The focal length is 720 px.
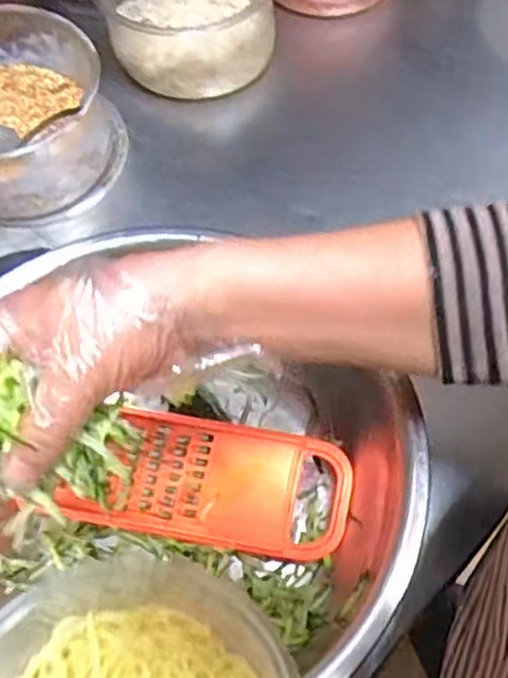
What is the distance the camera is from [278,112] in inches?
29.68

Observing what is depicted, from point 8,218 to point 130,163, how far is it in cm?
12.5

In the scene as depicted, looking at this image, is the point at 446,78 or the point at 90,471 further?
the point at 446,78

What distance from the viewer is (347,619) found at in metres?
0.454

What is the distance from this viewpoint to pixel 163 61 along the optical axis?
71.2 centimetres

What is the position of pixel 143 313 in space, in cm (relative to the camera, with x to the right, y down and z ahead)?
(-4.6, -1.1, 32.3)

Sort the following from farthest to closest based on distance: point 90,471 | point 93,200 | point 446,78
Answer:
point 446,78, point 93,200, point 90,471

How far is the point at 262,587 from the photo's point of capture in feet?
1.664

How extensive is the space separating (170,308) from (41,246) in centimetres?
38.3

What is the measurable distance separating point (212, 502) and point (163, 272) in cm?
24.0

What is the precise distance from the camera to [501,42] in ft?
3.119

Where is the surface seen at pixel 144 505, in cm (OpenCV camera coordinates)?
(-7.7, 12.1, 53.1)

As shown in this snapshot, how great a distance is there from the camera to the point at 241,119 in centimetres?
75.2

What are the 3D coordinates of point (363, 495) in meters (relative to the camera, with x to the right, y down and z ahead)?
(0.082, 0.117, 0.522)

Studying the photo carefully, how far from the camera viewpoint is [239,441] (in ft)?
1.744

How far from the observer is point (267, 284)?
339 mm

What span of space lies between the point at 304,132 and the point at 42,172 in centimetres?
26.8

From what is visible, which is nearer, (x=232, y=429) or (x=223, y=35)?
(x=232, y=429)

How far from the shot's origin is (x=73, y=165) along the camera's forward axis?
67.0cm

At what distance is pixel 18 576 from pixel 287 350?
297 mm

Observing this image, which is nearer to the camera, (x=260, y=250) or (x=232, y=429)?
(x=260, y=250)

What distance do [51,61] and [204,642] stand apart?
561 millimetres

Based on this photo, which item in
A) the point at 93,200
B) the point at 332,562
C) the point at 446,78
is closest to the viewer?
the point at 332,562
